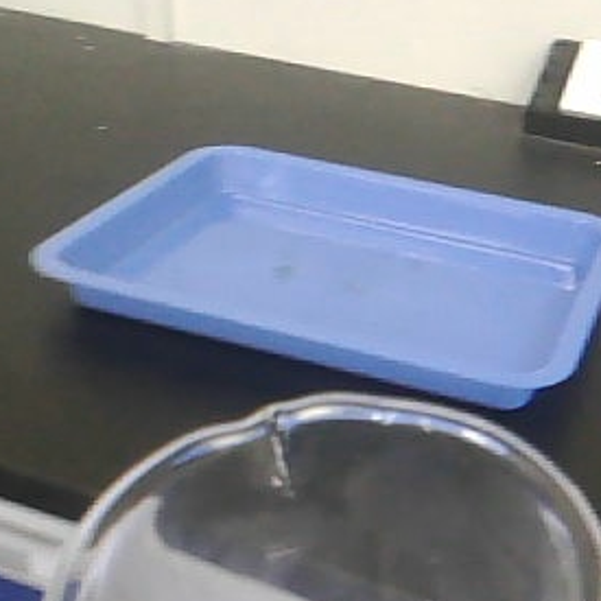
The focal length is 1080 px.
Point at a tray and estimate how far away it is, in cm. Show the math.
Pixel: (435, 289)
Opposite edges: (101, 205), (592, 323)
Apparent size = √((592 − 101)² + (323 − 205)²) = 505 px
Actual size ≈ 32.8 cm
Distance = focal length × actual size ÷ apparent size = 1080 × 32.8 ÷ 505 = 70.1 cm
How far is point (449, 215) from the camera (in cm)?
77.8
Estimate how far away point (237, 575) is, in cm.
12.5
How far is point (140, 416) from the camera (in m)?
0.567
